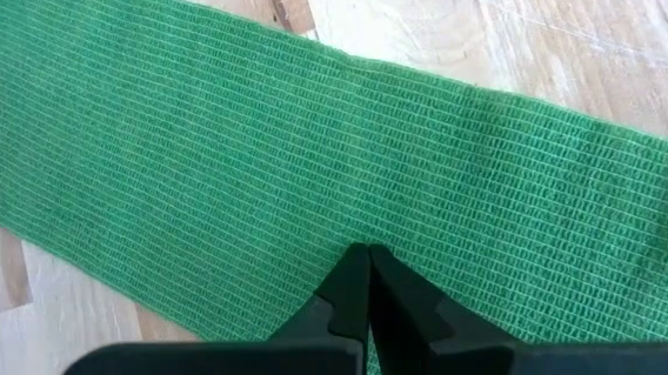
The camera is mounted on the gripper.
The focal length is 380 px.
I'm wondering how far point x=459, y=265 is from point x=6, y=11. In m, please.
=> 0.178 m.
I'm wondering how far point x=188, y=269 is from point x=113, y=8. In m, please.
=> 0.094 m.
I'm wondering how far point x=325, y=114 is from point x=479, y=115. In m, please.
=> 0.043 m.
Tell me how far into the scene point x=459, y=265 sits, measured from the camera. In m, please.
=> 0.099 m.
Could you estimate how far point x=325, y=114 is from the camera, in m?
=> 0.112 m.
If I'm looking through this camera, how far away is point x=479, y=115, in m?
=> 0.101 m.
